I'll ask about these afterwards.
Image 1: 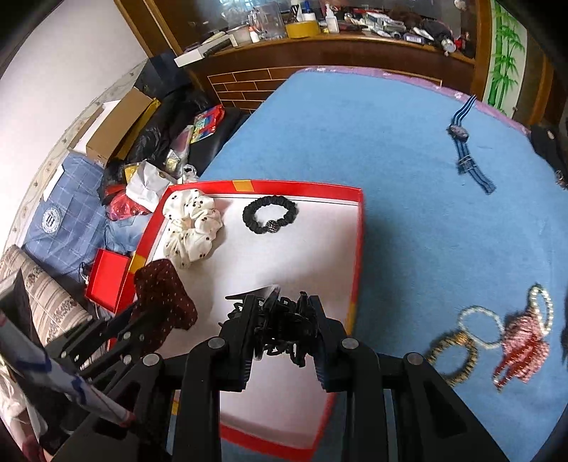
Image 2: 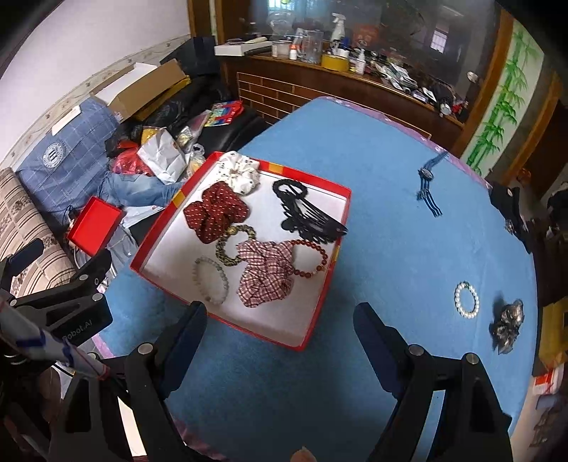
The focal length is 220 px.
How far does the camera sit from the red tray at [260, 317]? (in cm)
26.7
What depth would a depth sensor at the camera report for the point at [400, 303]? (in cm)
28.1
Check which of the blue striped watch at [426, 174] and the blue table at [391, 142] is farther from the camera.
blue table
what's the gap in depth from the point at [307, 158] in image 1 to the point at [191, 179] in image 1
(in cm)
51.4
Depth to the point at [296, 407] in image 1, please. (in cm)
15.7
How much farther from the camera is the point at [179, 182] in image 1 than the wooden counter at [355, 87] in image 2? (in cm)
16.8
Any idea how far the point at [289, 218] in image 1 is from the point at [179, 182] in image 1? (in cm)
72.8
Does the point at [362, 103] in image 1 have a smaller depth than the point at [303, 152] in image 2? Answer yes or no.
Yes.
